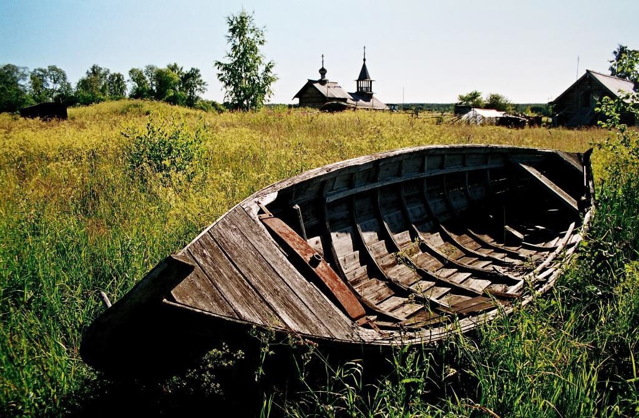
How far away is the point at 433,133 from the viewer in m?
11.4

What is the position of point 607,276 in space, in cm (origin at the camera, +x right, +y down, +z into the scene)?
(249, 58, 365)

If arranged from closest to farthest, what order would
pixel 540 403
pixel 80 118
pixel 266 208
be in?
pixel 540 403, pixel 266 208, pixel 80 118

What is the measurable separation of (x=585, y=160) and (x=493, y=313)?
431cm

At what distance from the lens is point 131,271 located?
11.7ft

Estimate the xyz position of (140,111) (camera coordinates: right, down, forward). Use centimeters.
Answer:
(-808, -442, 1909)

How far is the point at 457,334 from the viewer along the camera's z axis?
2.66 m

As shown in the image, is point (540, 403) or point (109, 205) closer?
point (540, 403)

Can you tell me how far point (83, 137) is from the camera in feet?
27.1

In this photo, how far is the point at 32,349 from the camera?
275cm

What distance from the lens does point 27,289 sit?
3213 mm

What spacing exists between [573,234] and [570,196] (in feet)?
4.70

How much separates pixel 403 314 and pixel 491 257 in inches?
73.7

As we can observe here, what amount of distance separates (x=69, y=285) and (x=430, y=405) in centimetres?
290

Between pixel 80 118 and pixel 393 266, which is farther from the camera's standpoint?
pixel 80 118

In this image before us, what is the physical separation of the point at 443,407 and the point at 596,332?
1.37 meters

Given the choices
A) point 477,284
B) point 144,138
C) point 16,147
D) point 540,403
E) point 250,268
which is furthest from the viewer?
point 16,147

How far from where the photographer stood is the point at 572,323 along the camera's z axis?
2.95 meters

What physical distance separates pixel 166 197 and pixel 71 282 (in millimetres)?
1423

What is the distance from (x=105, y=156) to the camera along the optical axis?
22.6ft

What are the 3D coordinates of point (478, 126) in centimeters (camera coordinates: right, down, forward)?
(632, -326, 1680)

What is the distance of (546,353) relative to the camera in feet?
8.55

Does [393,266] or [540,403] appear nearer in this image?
[540,403]
